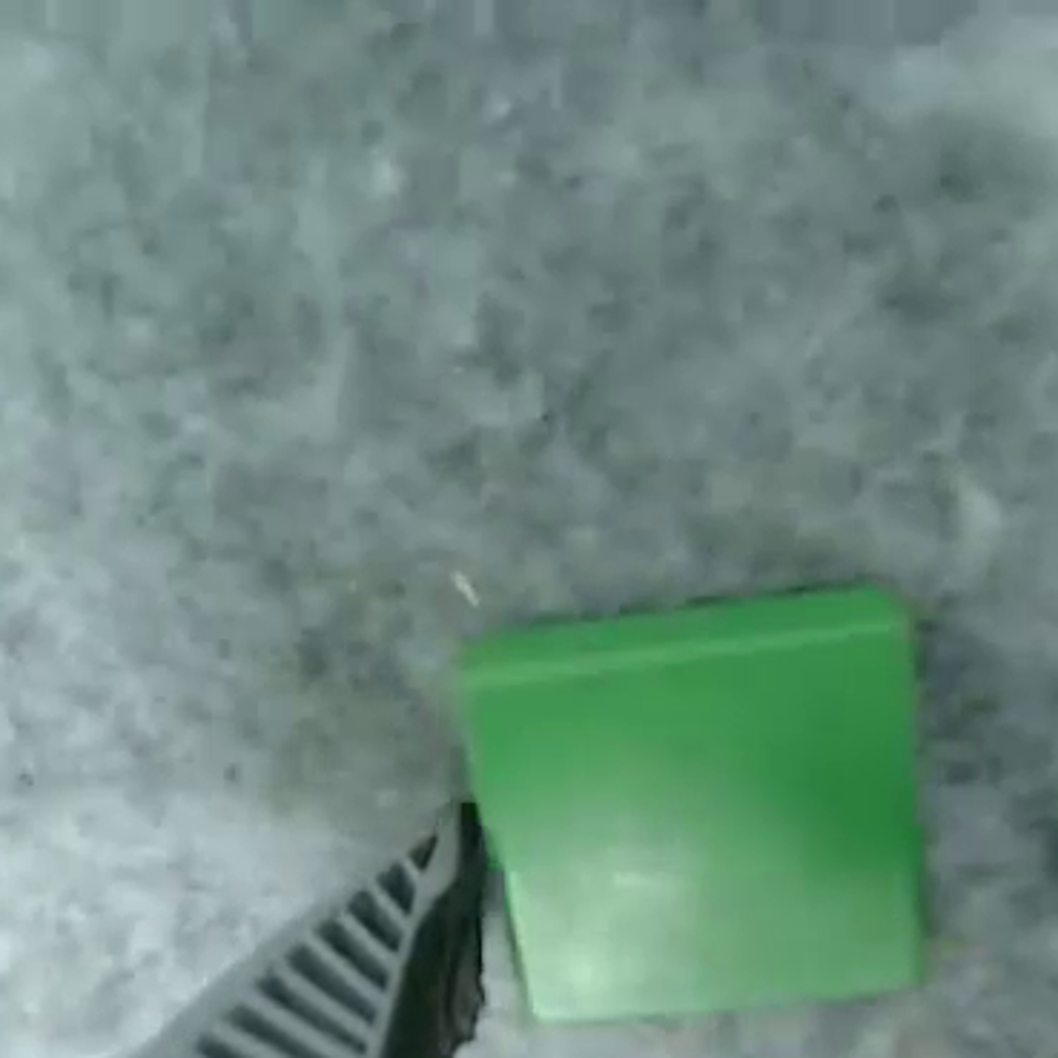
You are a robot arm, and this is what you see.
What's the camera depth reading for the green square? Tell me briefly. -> 10.6 cm.
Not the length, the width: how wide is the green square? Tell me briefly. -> 3.5 cm, roughly.
